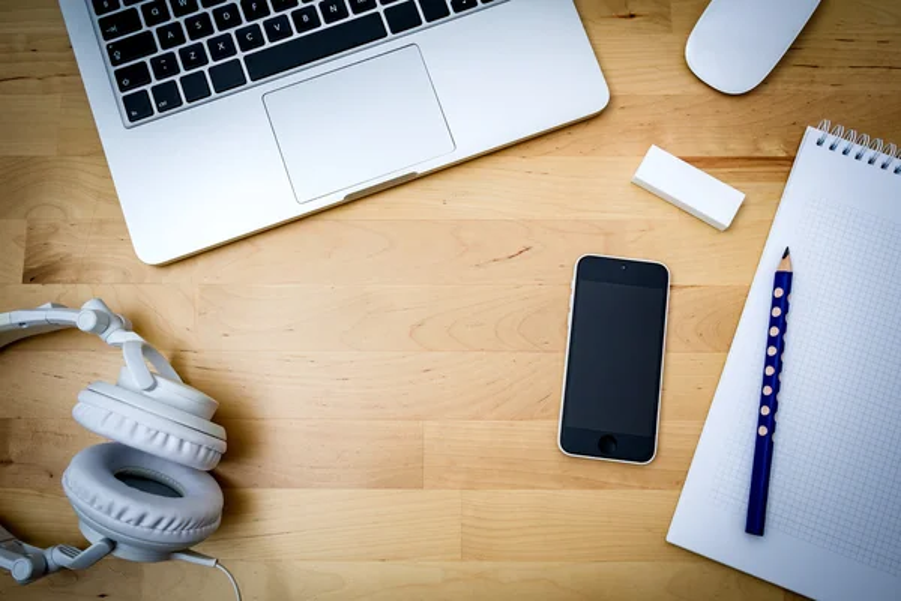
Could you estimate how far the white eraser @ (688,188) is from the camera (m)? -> The depth is 0.633 m.
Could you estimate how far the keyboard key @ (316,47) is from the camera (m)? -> The depth is 0.612 m.
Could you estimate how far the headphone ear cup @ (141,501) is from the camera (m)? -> The depth is 0.545 m.
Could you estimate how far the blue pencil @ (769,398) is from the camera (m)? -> The depth is 0.609 m.
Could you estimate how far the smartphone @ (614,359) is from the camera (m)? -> The depth is 0.621 m.
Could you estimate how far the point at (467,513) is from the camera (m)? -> The depth is 0.617 m.
